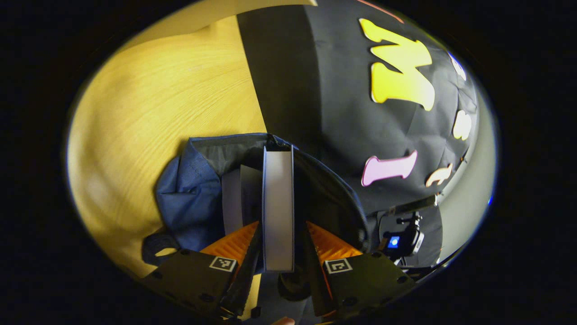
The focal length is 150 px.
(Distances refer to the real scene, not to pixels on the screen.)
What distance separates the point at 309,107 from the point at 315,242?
368mm

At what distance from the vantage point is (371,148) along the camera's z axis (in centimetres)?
46.4

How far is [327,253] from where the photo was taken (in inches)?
3.23

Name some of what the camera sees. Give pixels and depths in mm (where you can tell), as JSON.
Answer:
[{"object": "wooden table", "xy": [149, 104]}, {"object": "book", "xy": [277, 207], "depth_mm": 134}, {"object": "schoolbag", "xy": [191, 198]}]

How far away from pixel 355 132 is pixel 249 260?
0.47 meters

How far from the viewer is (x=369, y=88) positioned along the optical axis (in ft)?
0.98

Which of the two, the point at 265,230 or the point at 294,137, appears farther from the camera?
the point at 294,137

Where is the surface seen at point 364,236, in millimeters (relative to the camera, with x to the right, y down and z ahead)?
(72, 77, 104)

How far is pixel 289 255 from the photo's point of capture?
0.11 m

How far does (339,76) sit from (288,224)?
0.38m

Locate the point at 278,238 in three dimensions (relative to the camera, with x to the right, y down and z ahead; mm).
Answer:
(-9, 81, 122)

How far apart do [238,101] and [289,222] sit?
0.27 metres

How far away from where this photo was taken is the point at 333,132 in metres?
0.42

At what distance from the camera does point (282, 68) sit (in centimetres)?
28.0

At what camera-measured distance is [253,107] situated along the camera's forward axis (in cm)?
33.3

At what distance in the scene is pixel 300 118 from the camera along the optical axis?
0.40 m

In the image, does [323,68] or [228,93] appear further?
[323,68]

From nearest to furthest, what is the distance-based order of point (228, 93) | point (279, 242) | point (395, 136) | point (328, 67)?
point (279, 242), point (228, 93), point (328, 67), point (395, 136)
